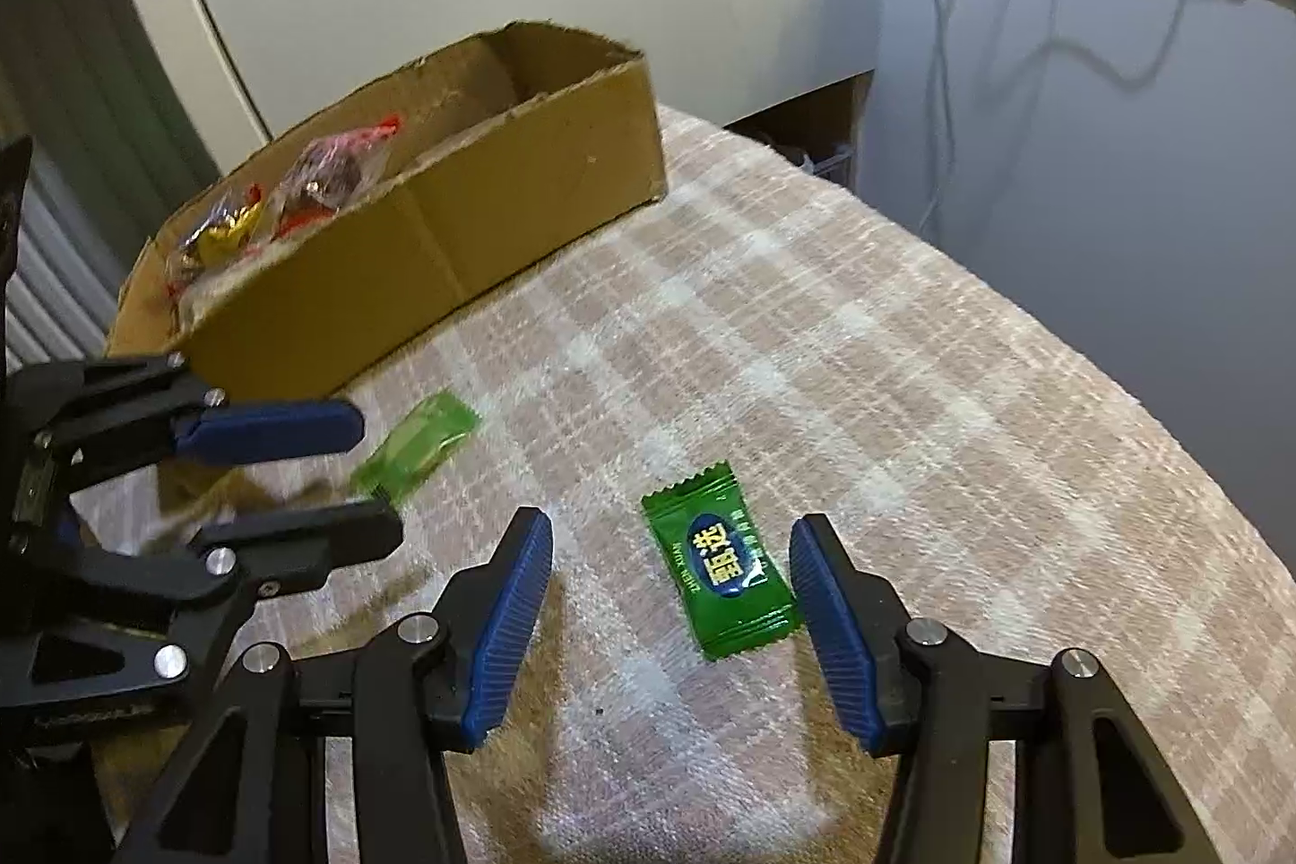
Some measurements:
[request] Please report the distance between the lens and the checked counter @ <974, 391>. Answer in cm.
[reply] 15.0 cm
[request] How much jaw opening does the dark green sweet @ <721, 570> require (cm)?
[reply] 2.3 cm
